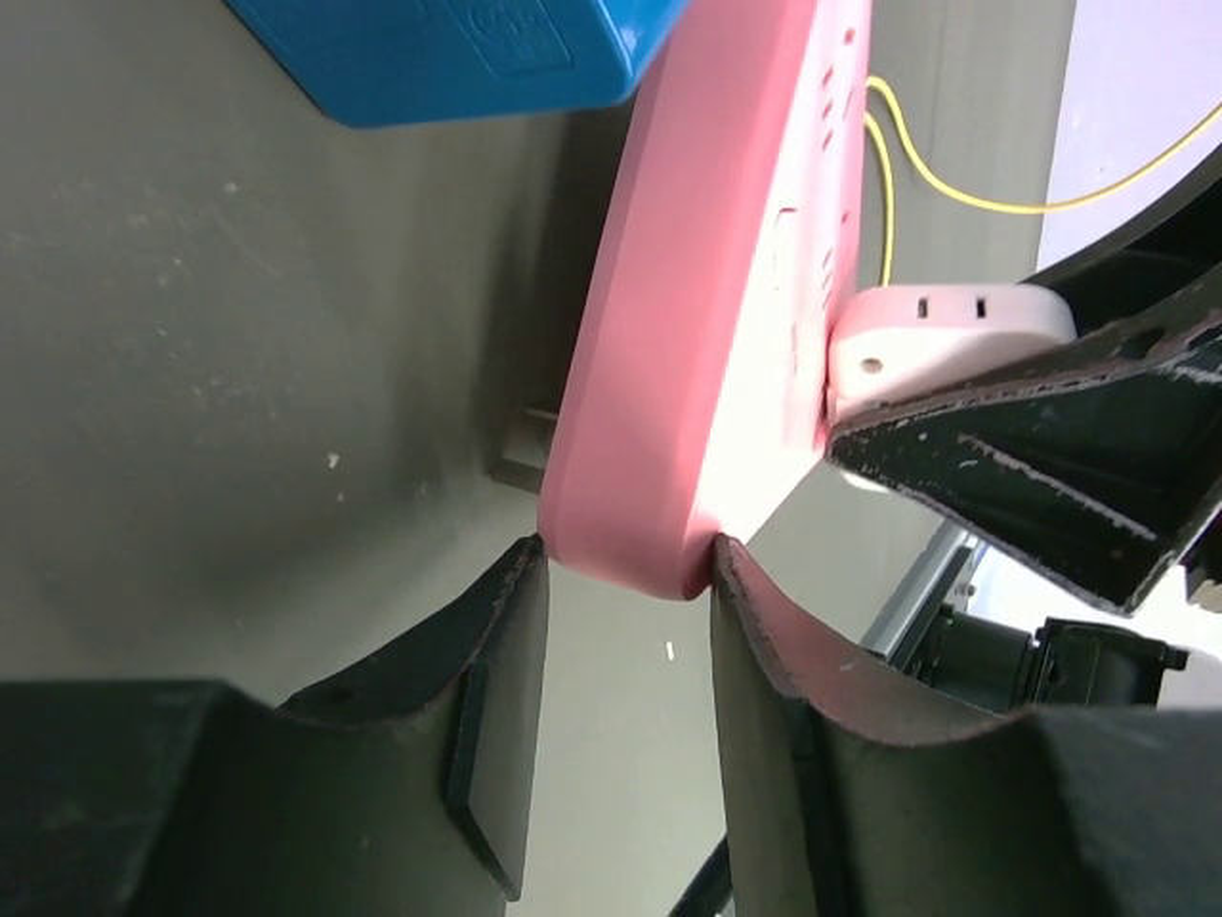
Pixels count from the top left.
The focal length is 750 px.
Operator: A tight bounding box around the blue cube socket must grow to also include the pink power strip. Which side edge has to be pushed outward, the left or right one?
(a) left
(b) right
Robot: (b) right
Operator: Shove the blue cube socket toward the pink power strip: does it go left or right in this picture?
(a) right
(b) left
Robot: (a) right
